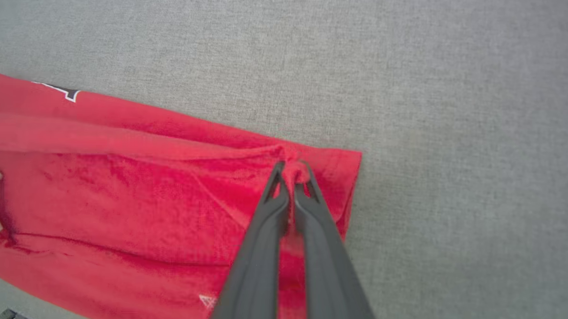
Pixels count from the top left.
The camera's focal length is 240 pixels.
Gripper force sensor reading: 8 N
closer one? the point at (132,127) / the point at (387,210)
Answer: the point at (387,210)
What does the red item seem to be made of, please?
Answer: It seems to be made of soft, flexible fabric.
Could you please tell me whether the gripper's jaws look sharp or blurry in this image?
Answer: The gripper's jaws look somewhat blurry, especially toward the bottom of the image.
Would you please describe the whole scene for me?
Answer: A dark gripper reaches in from the bottom and pinches a piece of bright red fabric. The fabric lies with folds and creases across the left and lower part of the view, on a plain grey surface.
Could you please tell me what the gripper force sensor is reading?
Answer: 8 N
